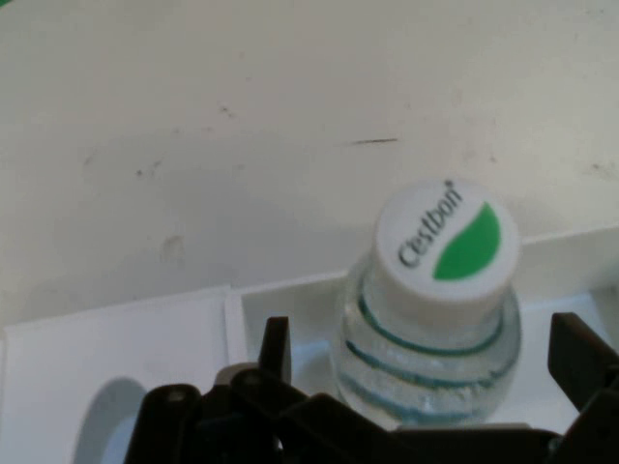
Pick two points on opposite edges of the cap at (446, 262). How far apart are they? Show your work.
Actual size ~ 3.4 cm
Edge pixels: (446, 181), (446, 328)
Size in pixels = 328 - 181 = 147 px
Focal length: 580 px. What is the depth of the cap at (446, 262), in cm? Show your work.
Depth = focal length * actual size / size in pixels = 580 * 3.4 / 147 = 13.4 cm
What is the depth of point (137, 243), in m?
0.364
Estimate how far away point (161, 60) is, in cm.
44.2
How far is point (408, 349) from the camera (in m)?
0.151
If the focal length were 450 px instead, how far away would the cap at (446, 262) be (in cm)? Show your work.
Depth = focal length * actual size / size in pixels = 450 * 3.4 / 147 = 10.4 cm
